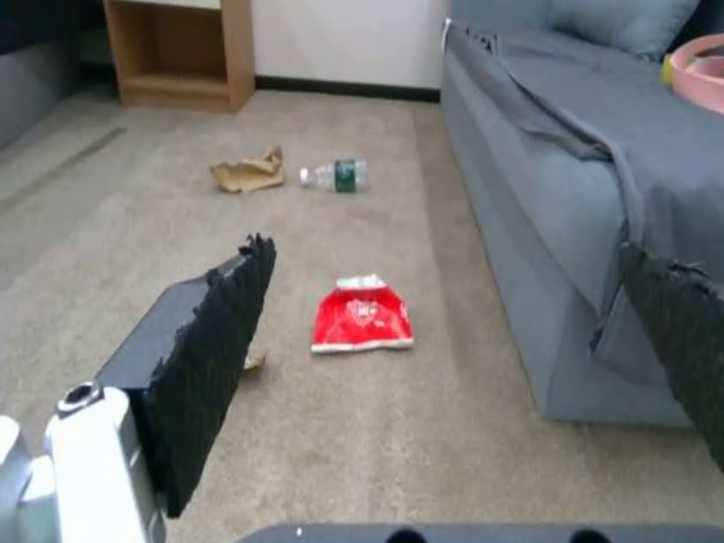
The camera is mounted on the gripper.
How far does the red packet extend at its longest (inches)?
5.9in
